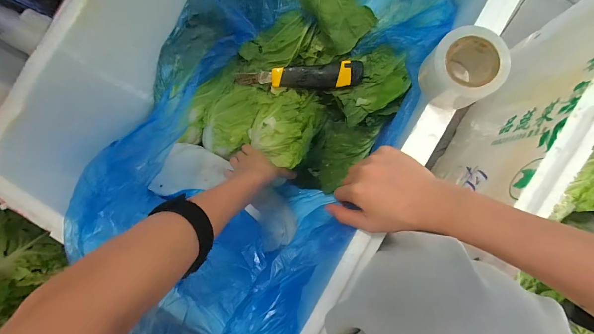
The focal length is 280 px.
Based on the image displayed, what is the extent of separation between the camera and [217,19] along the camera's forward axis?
427 mm

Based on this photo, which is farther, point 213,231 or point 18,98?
point 18,98

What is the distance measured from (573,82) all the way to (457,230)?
0.237 m

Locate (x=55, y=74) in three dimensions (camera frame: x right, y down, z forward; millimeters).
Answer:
(-277, -106, 324)

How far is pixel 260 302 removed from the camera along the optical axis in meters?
0.271

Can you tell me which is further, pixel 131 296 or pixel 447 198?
pixel 447 198

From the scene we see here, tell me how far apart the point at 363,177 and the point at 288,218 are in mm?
280

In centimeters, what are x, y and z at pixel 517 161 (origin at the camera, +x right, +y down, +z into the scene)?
(25.4, -0.7, 32.6)

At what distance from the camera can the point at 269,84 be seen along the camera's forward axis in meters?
0.456

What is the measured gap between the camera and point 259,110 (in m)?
0.472

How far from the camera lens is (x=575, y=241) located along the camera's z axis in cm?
21.2

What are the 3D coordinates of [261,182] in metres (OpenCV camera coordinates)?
(-0.046, 0.019, 0.364)

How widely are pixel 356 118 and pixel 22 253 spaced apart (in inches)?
22.76

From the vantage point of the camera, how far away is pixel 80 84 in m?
0.354

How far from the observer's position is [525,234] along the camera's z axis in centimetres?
22.4

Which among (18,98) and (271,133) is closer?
(18,98)

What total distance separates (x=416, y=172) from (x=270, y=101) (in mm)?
272

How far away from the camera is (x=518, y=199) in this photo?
0.948 feet

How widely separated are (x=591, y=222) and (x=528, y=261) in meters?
0.416

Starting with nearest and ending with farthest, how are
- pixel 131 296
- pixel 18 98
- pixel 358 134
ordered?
pixel 131 296 → pixel 18 98 → pixel 358 134

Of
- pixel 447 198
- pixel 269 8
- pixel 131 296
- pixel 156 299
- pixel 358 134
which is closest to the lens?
pixel 131 296

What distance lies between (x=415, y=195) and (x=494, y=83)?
12.2 cm

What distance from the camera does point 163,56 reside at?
18.28 inches
